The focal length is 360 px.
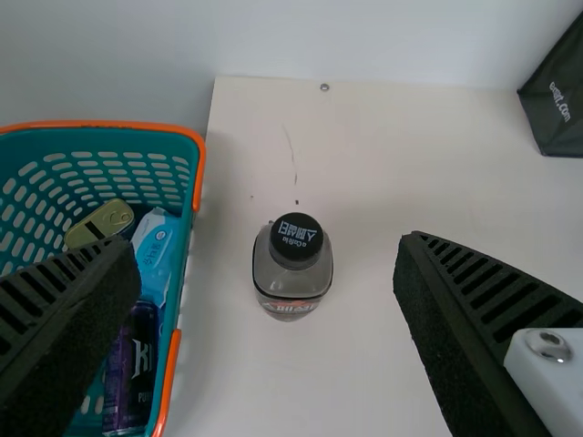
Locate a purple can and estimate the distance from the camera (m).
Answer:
(130, 369), 0.434 m

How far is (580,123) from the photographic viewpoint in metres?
0.463

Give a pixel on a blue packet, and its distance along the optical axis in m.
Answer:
[157,250], 0.512 m

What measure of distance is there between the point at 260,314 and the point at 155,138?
259 millimetres

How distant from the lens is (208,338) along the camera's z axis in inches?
14.81

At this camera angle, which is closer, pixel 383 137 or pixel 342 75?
pixel 383 137

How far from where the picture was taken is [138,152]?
480 millimetres

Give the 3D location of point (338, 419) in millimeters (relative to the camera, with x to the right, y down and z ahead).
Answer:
(46, 203, 346)

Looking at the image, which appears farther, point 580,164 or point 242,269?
point 580,164

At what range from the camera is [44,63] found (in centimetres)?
53.5

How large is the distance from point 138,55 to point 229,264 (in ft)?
1.146

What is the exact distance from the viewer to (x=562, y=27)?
1.581 feet

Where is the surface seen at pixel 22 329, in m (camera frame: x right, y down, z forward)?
(-0.058, 0.025, 0.075)

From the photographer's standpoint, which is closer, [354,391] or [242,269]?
[354,391]

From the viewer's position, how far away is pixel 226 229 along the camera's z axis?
1.427ft

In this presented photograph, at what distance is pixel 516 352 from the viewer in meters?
0.064

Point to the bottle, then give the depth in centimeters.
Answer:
(291,266), 25.0 centimeters

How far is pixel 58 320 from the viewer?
7.7cm

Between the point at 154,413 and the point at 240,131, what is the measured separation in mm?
357

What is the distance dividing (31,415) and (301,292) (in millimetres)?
212
